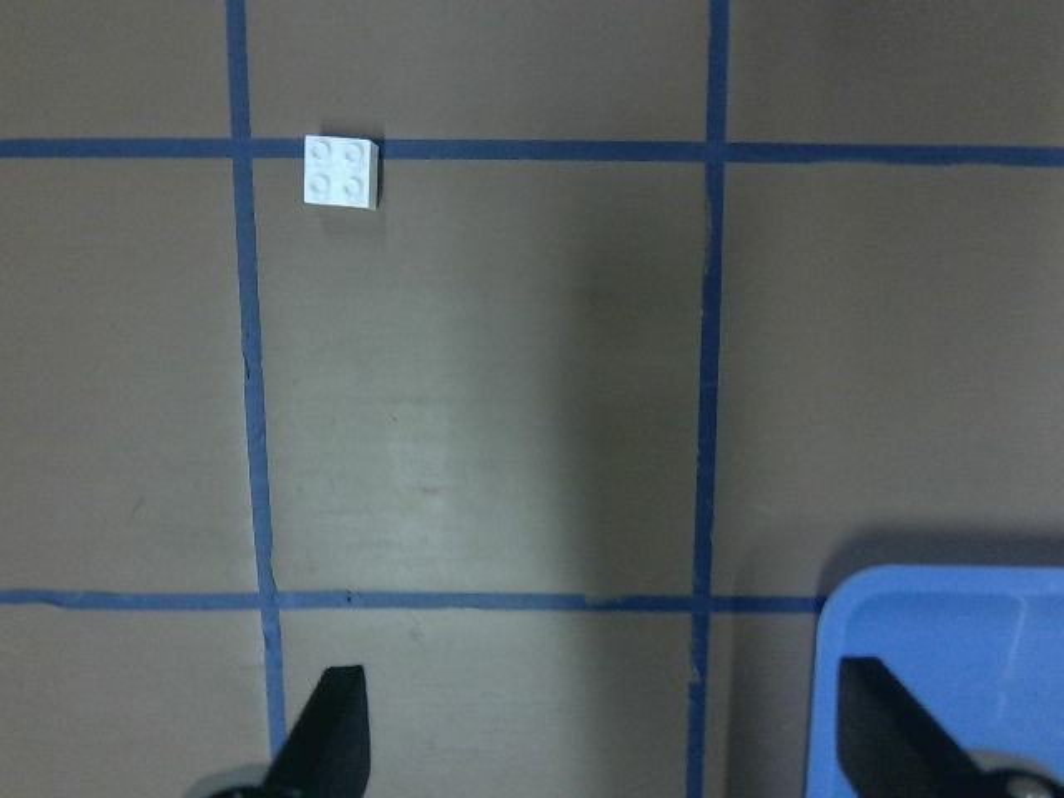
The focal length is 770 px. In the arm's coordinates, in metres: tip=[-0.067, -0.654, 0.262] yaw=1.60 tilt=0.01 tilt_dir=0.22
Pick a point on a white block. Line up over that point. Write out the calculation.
White block: pixel (338, 165)
Spot straight below the gripper: (562, 451)
Error right in the picture ≈ -0.107 m
Error up in the picture ≈ 0.149 m
Picture right, in the arm's axes = (cos(yaw), sin(yaw)) = (cos(1.60), sin(1.60)) = (-0.029, 1.000)
Picture up, in the arm's axes = (-sin(yaw), cos(yaw)) = (-1.000, -0.029)
Move = error right × picture right + error up × picture up = -0.107 × (-0.029, 1.000) + 0.149 × (-1.000, -0.029) = (-0.146, -0.111) m
Goal = tip + move = (-0.067, -0.654) + (-0.146, -0.111) = (-0.213, -0.765) m
Distance to move = √((-0.146)² + (-0.111)²) = 0.183 m
Lined up before moving (within 0.02 m)? 0.183 ≥ 0.02, so no
